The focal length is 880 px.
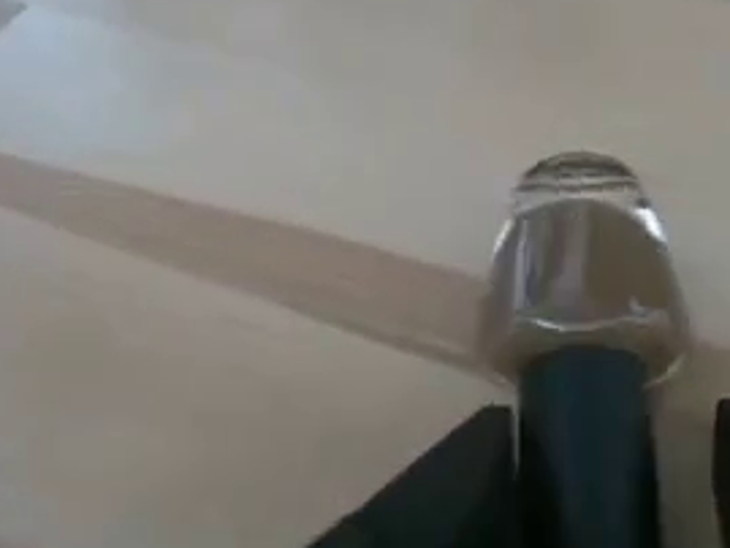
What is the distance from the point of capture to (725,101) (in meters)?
0.14

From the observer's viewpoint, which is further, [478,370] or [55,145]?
[55,145]

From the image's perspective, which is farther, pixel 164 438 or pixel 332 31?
pixel 332 31

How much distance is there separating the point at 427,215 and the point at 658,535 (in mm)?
65

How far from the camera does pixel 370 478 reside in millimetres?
116

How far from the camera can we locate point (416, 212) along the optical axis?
14.1 centimetres

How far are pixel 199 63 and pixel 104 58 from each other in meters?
0.02

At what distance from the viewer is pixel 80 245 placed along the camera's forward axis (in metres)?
0.15

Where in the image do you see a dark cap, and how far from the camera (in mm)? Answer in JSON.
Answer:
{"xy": [587, 519], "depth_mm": 92}

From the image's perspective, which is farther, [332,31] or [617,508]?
[332,31]

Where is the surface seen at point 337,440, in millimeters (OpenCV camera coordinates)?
(-3, 22, 121)

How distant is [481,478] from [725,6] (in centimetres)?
11.4

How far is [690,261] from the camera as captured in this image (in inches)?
4.86

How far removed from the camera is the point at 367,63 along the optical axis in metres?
0.17

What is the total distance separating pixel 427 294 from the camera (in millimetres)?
132

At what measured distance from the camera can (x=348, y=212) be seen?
14.5 centimetres

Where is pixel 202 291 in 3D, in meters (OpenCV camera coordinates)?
(-0.024, 0.003, 0.142)

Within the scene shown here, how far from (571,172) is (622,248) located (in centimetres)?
1.5

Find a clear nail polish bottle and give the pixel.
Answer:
(592, 288)
